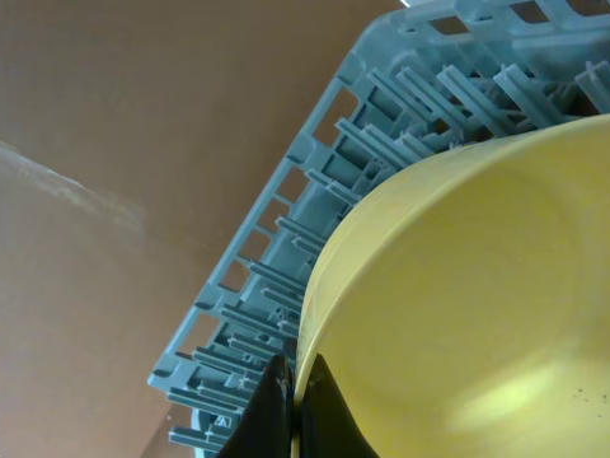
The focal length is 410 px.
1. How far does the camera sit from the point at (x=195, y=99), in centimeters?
Estimated at 49.9 cm.
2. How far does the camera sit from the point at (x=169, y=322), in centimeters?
Estimated at 58.3 cm.
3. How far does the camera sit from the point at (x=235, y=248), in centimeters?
Estimated at 44.1 cm.
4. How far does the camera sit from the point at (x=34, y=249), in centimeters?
Estimated at 49.6 cm.
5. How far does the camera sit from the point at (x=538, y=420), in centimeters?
Estimated at 14.6 cm.
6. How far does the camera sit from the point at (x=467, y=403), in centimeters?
Estimated at 15.3 cm.
